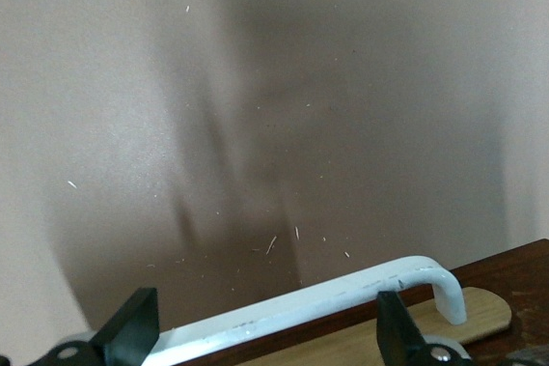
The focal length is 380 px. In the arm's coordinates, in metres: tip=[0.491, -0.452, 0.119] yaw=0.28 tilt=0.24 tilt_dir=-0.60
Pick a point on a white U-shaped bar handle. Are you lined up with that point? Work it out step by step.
White U-shaped bar handle: at (214, 333)
Where the gripper would land: (264, 309)
Error right in the image ≈ -0.020 m
Error up in the image ≈ 0.005 m (measured in the arm's xy plane; from this camera angle, the point appears below the landing spot)
Image right, in the arm's axes = (cos(yaw), sin(yaw)) = (cos(0.28), sin(0.28)) = (0.961, 0.276)
Image up, in the arm's axes = (-sin(yaw), cos(yaw)) = (-0.276, 0.961)
Move = error right · image right + error up · image up = -0.020 · (0.961, 0.276) + 0.005 · (-0.276, 0.961) = (-0.021, -0.001) m
Goal = tip + move = (0.491, -0.452) + (-0.021, -0.001) = (0.470, -0.453) m
Distance to move = √((-0.021)² + (-0.001)²) = 0.021 m
Lined up (within 0.02 m)? 0.021 ≥ 0.02, so no
